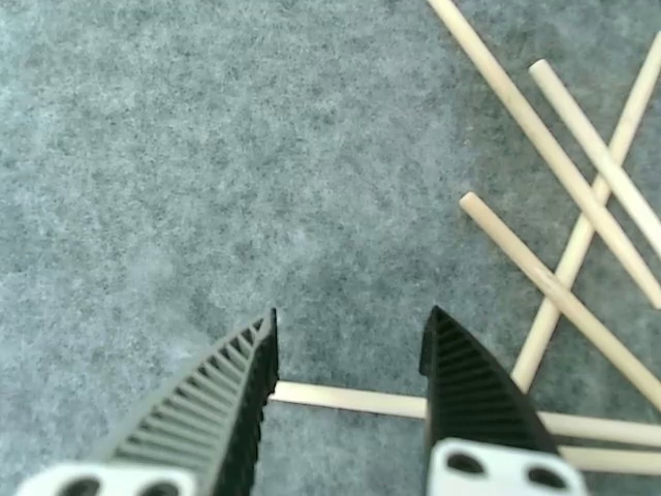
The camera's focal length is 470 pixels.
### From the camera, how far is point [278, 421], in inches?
Close to 6.0 in.

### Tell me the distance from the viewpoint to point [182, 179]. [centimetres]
Around 16.1 cm.

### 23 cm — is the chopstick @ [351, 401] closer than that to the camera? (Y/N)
Y.

